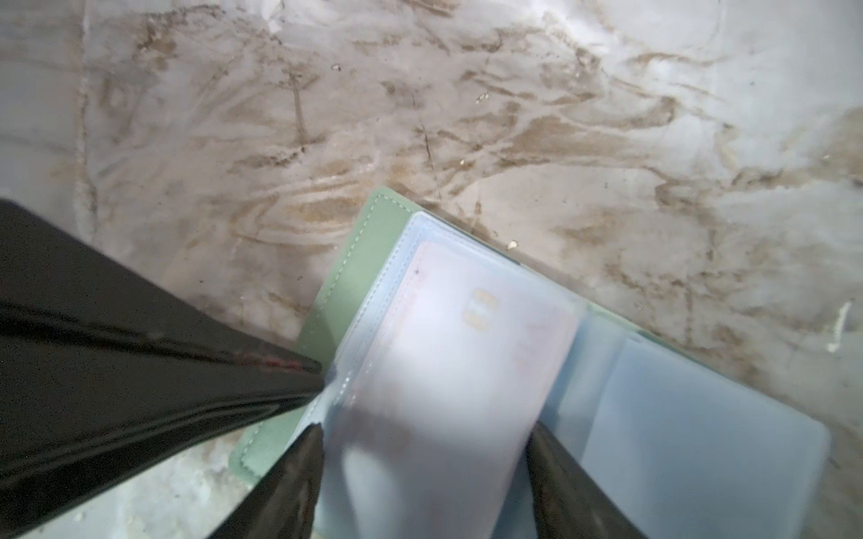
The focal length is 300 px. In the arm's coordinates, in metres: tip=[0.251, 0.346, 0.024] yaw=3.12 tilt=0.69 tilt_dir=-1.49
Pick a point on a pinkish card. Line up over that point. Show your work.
Pinkish card: pixel (457, 355)
Going straight down, the gripper lands at: (421, 438)
Gap right in the image ≈ 0.012 m
Gap up in the image ≈ 0.023 m
Image right, in the arm's axes = (cos(yaw), sin(yaw)) = (cos(3.12), sin(3.12)) = (-1.000, 0.022)
Image up, in the arm's axes = (-sin(yaw), cos(yaw)) = (-0.022, -1.000)
Move = gap right · image right + gap up · image up = 0.012 · (-1.000, 0.022) + 0.023 · (-0.022, -1.000) = (-0.013, -0.023) m
New position = tip + move = (0.251, 0.346) + (-0.013, -0.023) = (0.238, 0.323) m
Distance to move = √((-0.013)² + (-0.023)²) = 0.026 m
Already lined up (within 0.02 m)? 0.026 ≥ 0.02, so no
